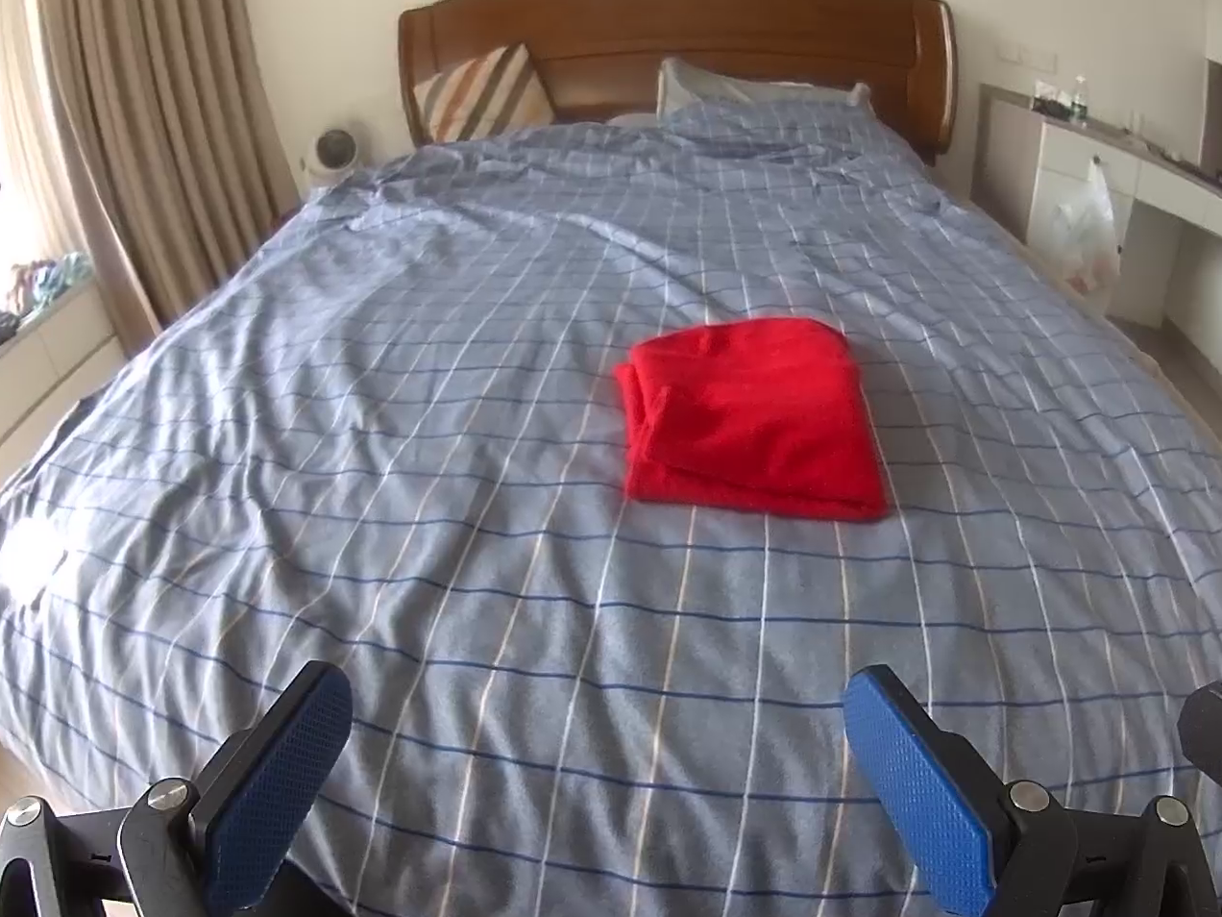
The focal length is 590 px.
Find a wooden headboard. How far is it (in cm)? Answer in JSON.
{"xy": [678, 43], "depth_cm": 137.2}
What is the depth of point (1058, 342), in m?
0.511
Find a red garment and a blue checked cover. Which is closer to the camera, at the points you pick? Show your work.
Red garment: at (751, 422), depth ≈ 39.6 cm
Blue checked cover: at (506, 436), depth ≈ 47.2 cm
Comparison: 39.6 < 47.2
Closer: red garment
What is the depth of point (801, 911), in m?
0.224
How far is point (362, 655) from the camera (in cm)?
32.7
